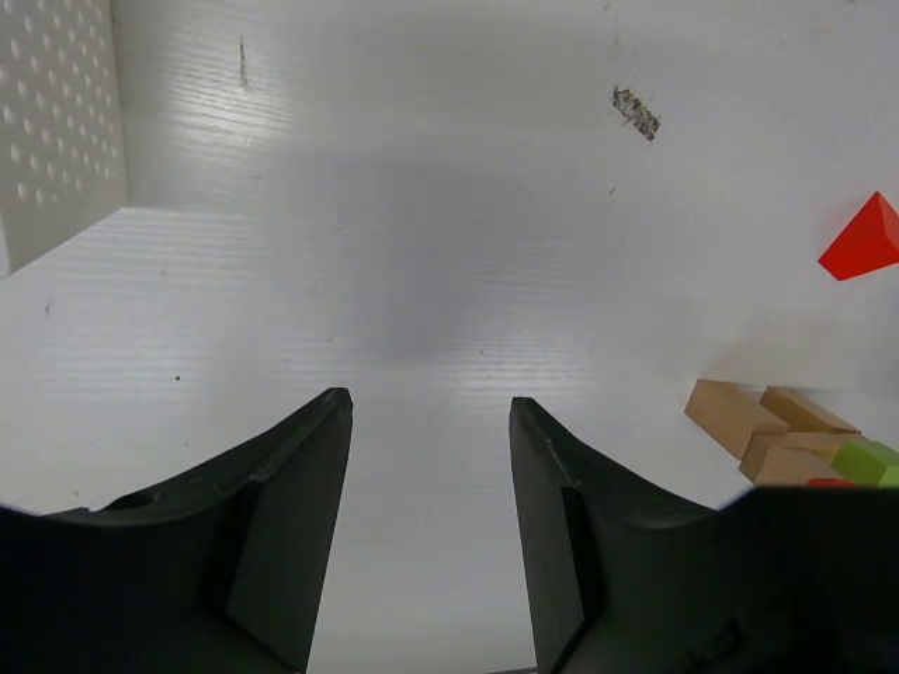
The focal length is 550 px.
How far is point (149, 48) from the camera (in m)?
0.206
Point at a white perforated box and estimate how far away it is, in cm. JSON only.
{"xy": [63, 176], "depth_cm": 16.4}
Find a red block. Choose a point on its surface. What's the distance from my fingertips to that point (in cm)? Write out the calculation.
Where the fingertips would meet: at (427, 403), depth ≈ 14.9 cm
Red block: at (865, 246), depth ≈ 30.3 cm
Forward = object depth - fingertip depth = 30.3 - 14.9 = 15.4 cm
Right of the fingertips ≈ 23.7 cm
Down from the fingertips ≈ -7.0 cm
Straight-line distance = √(forward² + right² + down²) = √(15.4² + 23.7² + (-7.0)²) = 29.1 cm
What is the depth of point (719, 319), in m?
0.319
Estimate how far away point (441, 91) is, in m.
0.236
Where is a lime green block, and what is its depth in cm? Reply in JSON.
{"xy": [865, 462], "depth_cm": 28.1}
